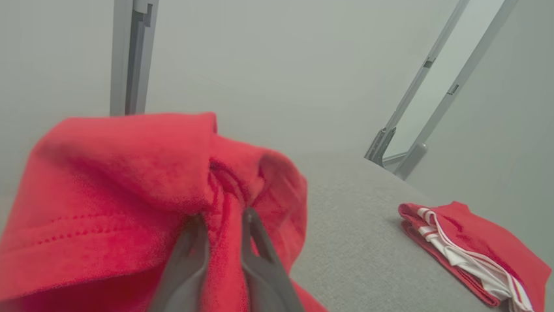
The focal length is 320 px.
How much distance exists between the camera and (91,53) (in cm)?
48.2

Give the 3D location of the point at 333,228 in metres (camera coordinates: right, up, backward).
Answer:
(0.062, -0.082, -0.381)

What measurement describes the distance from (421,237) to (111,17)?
0.530 metres

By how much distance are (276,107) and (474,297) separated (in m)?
0.589

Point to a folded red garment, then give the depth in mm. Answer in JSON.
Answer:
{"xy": [477, 256], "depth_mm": 391}

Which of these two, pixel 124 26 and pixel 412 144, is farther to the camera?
pixel 412 144

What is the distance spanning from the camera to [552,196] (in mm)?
907

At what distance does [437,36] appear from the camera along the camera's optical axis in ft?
3.702

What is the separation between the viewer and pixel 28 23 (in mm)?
400

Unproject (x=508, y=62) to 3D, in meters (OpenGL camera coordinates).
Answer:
(0.629, 0.256, -0.988)

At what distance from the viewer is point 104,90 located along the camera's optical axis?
527mm

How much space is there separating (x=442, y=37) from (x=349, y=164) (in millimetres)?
765

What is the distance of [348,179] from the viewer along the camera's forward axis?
0.523m

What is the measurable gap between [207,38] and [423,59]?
82.2cm

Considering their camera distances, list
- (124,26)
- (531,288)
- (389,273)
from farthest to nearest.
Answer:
(124,26) > (531,288) > (389,273)

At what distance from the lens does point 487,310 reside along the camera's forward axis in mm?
359

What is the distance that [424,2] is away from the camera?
0.969 m

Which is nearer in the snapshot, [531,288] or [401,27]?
[531,288]
